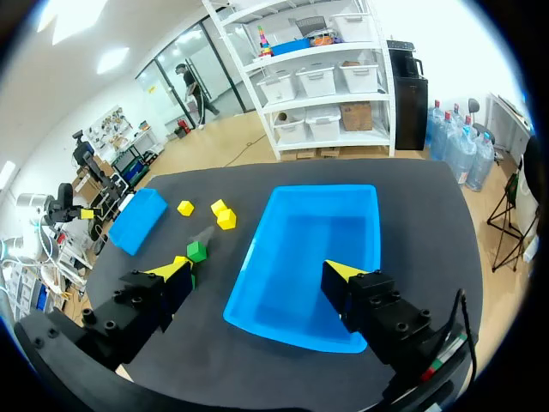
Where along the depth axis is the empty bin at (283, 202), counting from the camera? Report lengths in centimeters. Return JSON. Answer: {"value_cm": 31.9}
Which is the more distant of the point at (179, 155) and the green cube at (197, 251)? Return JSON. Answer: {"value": "point at (179, 155)"}
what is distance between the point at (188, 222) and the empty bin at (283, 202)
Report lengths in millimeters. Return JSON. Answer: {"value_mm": 284}
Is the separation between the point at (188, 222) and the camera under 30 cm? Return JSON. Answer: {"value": false}
